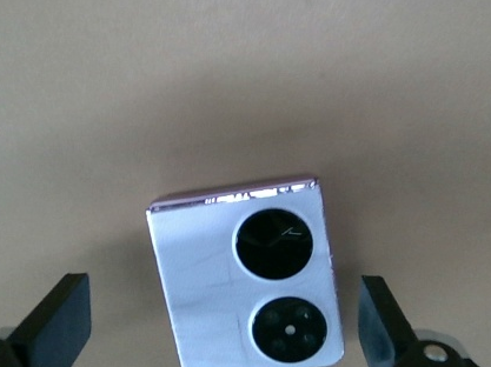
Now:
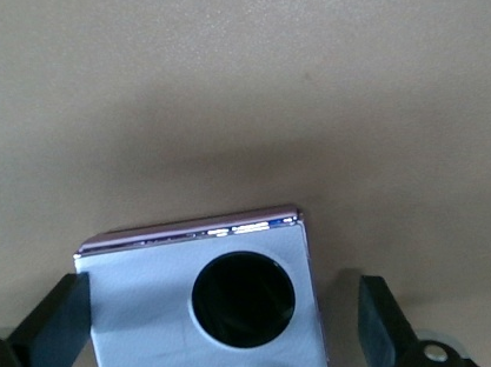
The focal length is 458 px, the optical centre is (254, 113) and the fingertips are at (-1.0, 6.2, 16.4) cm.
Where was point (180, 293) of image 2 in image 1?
[226, 240]
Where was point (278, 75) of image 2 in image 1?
[300, 75]
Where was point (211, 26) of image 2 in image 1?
[248, 37]
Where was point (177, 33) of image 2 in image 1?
[221, 42]
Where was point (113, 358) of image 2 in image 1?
[176, 287]
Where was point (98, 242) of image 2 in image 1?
[163, 202]
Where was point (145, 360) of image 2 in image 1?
[200, 289]
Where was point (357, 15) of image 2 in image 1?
[362, 28]
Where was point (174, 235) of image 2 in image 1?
[223, 197]
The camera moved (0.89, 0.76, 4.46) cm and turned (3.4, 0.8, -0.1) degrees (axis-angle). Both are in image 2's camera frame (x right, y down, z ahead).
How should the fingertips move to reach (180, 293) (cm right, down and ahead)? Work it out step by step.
Match in image 1: (226, 240)
Lens distortion: small
With the camera's turn undone = (226, 240) rotated by (-3.4, -0.8, 0.1) degrees = (219, 270)
Disparity in x = 219 − 180 = 39 px
Pixels from centre = 219 − 254 = -35 px
Depth = (focal length × move right − pixels from centre × move ahead) / disparity = (458 × 0.89 − (-35) × 4.46) / 39 = (407.62 − (-156.1)) / 39 = 563.72 / 39 = 14.5 cm
Right of the camera = (x − centre x) × depth / focal length = (180 − 254) × 14.5 / 458 = -2.3 cm
Down from the camera = (y − centre y) × depth / focal length = (293 − 113) × 14.5 / 458 = 5.7 cm
Offset = (right, down, depth) − fingertips = (-2.3, 5.7, 14.5) − (-1.0, 6.2, 16.4) = (-1.3, -0.5, -1.9) cm
Would closing now pinch that exact spot? yes
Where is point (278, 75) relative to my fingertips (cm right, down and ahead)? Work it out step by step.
Match in image 1: (300, 75)
Lens distortion: small
With the camera's turn undone = (300, 75) rotated by (-3.4, -0.8, 0.1) degrees = (293, 102)
Disparity in y = 102 − 75 = 27 px
Pixels from centre = 102 − 113 = -11 px
Depth = (focal length × move down − pixels from centre × move ahead) / disparity = (458 × 0.76 − (-11) × 4.46) / 27 = (348.08 − (-49.06)) / 27 = 397.14 / 27 = 14.7 cm
Right of the camera = (x − centre x) × depth / focal length = (278 − 254) × 14.7 / 458 = 0.8 cm
Down from the camera = (y − centre y) × depth / focal length = (75 − 113) × 14.7 / 458 = -1.2 cm
Offset = (right, down, depth) − fingertips = (0.8, -1.2, 14.7) − (-1.0, 6.2, 16.4) = (1.8, -7.4, -1.7) cm
Would closing now pinch that exact spot? no
